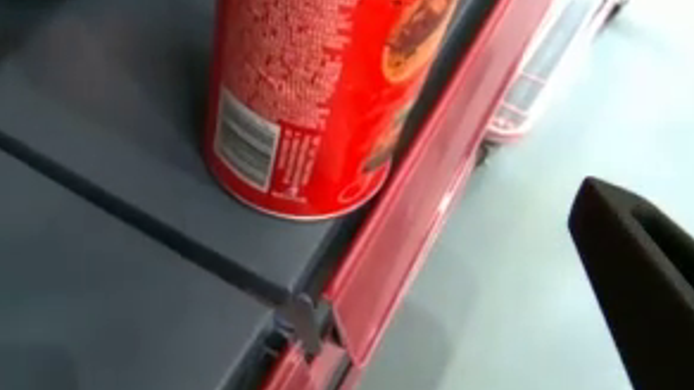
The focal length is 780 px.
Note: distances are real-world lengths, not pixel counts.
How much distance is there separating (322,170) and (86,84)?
98 millimetres

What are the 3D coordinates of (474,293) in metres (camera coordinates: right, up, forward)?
(0.200, -0.163, 1.327)

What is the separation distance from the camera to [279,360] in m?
0.240

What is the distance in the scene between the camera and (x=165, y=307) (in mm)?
238

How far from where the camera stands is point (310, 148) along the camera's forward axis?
243 mm

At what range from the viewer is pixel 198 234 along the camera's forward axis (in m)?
0.255

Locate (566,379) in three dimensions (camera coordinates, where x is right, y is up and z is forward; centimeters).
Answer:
(33.2, -28.8, 127.8)

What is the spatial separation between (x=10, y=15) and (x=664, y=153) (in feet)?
4.797

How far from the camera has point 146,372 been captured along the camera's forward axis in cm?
22.4

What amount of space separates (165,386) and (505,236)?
1.219 meters

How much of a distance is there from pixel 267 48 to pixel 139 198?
0.074 meters

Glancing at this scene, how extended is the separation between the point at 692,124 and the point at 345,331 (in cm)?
151.3

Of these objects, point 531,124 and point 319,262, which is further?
point 531,124

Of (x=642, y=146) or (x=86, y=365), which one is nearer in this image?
(x=86, y=365)

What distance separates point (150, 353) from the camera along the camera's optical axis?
0.228 metres

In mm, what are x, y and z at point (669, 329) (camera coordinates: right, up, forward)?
(41, -18, 109)

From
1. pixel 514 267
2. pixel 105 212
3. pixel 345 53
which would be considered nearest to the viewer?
pixel 345 53

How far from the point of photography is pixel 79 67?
0.285 metres

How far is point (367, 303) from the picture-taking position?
0.937ft

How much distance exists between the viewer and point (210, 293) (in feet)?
0.798

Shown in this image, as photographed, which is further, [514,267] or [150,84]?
[514,267]

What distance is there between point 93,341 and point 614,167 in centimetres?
142.0

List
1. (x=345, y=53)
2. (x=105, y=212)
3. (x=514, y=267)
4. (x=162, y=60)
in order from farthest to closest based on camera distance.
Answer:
(x=514, y=267) > (x=162, y=60) > (x=105, y=212) > (x=345, y=53)
